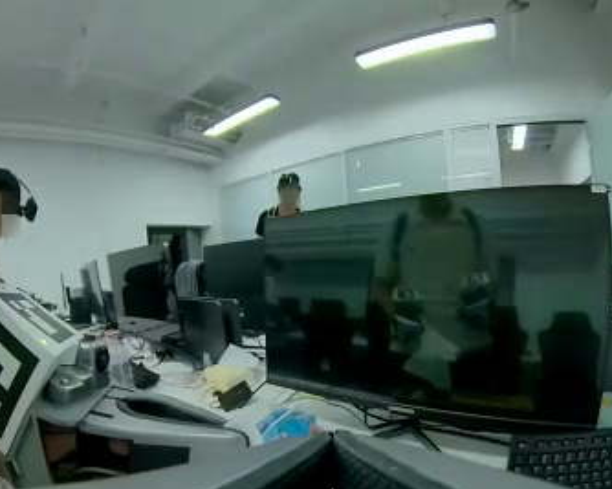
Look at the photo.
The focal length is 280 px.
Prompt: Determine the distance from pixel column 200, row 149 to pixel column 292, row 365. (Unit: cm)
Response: Best guess: 453.6 cm.

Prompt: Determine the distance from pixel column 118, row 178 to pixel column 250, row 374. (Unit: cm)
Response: Best guess: 413.6 cm.

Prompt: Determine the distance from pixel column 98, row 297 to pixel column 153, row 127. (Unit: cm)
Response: Best guess: 321.5 cm.

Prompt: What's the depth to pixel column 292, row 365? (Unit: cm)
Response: Roughly 53.4 cm from the viewpoint.

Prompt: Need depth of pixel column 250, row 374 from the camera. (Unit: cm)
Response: The camera is 75.6 cm from pixel column 250, row 374.

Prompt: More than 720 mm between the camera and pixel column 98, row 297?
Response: yes

